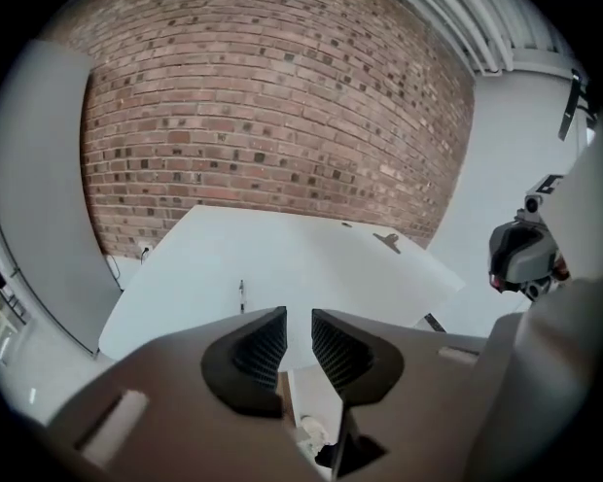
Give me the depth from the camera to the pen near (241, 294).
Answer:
Approximately 25.7 cm.
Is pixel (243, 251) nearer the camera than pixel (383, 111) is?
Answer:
Yes.
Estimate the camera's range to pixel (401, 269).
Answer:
Approximately 48.7 cm.
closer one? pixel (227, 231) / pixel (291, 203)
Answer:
Pixel (227, 231).
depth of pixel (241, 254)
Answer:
Approximately 36.2 cm.
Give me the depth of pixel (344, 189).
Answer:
Approximately 74.2 cm.
